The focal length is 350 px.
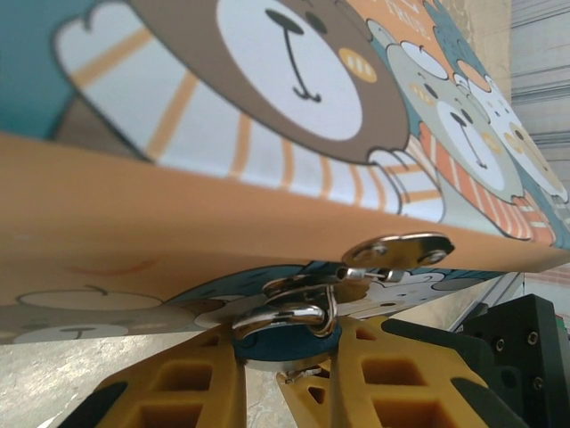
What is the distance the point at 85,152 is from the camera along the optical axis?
1.30 inches

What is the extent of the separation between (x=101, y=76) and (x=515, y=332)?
15.6 centimetres

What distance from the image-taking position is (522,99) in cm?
55.0

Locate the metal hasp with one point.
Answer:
[398,250]

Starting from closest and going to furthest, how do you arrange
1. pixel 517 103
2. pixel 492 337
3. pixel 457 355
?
pixel 457 355, pixel 492 337, pixel 517 103

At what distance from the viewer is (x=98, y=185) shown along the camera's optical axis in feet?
0.121

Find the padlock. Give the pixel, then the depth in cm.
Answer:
[287, 346], 7.4 cm

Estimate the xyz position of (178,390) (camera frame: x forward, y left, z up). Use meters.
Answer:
(0.066, 0.020, -0.034)

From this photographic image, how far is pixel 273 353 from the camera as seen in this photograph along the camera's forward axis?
0.238 feet

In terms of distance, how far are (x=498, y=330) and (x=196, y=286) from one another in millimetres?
130

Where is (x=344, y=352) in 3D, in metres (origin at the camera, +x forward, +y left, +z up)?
(0.073, -0.013, -0.030)

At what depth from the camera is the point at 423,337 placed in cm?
12.3

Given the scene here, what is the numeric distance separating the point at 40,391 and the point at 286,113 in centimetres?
14.9

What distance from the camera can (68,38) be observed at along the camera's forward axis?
3.6cm

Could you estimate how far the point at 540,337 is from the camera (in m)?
0.122

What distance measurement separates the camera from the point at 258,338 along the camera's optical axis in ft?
0.248

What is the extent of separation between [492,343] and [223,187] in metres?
0.145

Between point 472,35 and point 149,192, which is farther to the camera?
point 472,35

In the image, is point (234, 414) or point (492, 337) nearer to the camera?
point (234, 414)

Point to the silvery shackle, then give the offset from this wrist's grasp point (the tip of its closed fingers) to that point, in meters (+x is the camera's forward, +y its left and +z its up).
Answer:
(285, 314), offset (-0.023, 0.000, 0.013)
